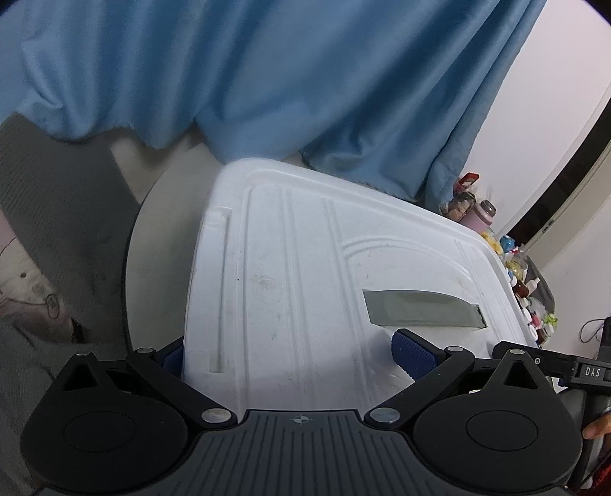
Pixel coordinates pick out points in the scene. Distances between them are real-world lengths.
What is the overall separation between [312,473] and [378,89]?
799mm

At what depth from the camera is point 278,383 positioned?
0.11 m

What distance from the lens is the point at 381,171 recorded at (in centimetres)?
84.8

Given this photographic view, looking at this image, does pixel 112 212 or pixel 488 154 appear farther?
pixel 488 154

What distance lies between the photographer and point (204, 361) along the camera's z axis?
0.10 meters

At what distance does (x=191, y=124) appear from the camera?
672mm

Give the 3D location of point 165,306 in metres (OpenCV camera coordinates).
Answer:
(-0.192, 0.058, 0.362)

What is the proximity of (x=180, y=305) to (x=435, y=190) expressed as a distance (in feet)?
2.62

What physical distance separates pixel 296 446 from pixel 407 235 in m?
0.20

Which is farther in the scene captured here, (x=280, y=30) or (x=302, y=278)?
(x=280, y=30)

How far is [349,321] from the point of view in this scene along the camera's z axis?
0.15 metres

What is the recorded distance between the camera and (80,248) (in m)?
0.53

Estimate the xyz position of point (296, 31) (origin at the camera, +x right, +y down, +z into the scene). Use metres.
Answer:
(-0.018, -0.517, 0.484)

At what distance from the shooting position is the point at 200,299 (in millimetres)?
117

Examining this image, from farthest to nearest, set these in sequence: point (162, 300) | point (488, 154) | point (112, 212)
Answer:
point (488, 154)
point (112, 212)
point (162, 300)

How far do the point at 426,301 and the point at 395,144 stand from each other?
738 millimetres

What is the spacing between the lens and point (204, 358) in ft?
0.34

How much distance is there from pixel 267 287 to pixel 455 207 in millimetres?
1017

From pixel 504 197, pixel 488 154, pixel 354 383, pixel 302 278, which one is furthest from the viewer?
pixel 504 197

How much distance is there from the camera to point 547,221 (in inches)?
61.16

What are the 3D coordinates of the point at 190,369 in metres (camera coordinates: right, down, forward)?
(-0.043, 0.040, 0.098)

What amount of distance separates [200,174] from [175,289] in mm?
300

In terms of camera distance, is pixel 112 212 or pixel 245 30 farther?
pixel 112 212
